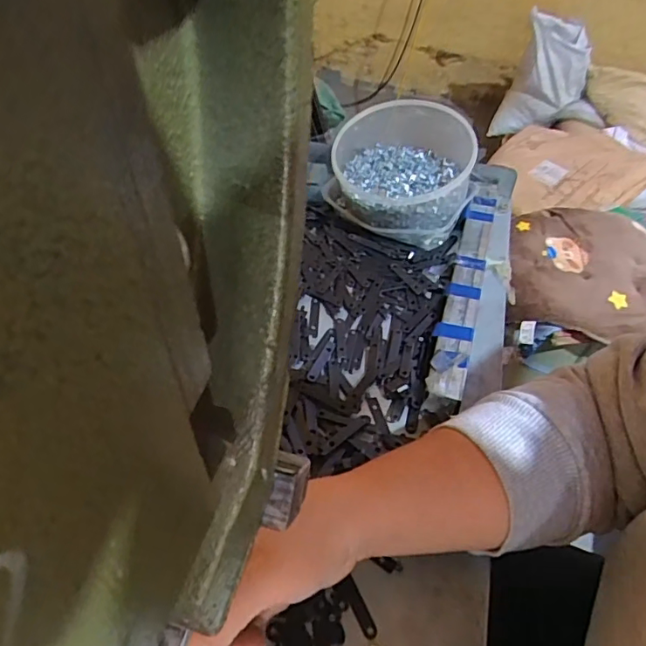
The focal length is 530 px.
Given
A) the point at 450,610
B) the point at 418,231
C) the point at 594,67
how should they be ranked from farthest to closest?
the point at 594,67, the point at 418,231, the point at 450,610

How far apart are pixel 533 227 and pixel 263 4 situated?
3.482 ft

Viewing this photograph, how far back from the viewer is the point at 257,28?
0.408 feet

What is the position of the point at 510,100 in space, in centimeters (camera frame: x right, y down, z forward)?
(75.8, -89.9, 216.4)

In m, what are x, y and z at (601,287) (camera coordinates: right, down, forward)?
(0.506, -0.064, 0.971)

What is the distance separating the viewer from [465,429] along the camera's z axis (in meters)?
0.335

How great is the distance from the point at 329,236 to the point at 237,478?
455 millimetres

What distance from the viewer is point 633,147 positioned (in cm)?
187.5

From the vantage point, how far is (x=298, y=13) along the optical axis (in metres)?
0.120

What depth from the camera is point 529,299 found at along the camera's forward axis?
954 mm

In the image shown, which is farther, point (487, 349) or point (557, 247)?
point (557, 247)

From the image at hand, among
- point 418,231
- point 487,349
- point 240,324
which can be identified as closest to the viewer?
point 240,324

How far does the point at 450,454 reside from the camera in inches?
12.54

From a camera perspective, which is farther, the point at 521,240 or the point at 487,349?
the point at 521,240

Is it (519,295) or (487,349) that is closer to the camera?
(487,349)

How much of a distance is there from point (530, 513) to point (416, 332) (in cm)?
20.6

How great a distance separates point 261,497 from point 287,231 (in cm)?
8.8

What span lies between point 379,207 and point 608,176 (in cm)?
158.9

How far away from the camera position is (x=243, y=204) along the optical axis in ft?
0.484

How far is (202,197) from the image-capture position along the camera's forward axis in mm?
150

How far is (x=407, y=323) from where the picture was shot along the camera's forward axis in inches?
19.63

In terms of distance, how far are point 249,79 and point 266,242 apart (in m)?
0.041

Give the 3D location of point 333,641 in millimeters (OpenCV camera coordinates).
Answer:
(6, 189, 317)
